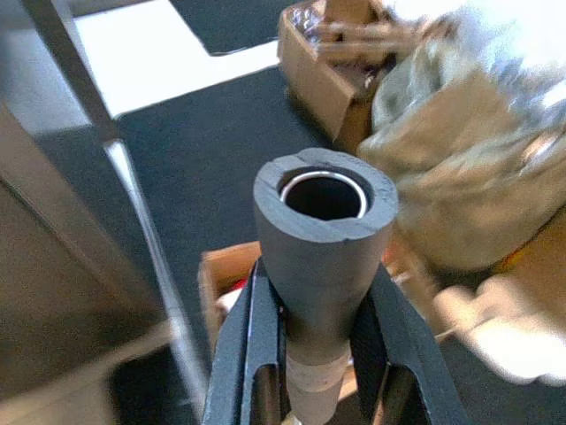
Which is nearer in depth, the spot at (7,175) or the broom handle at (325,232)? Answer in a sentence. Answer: The nearer one is the broom handle at (325,232).
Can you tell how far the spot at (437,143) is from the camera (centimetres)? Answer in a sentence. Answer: Its depth is about 76.1 cm.
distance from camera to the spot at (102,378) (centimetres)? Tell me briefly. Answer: About 86.2 cm.
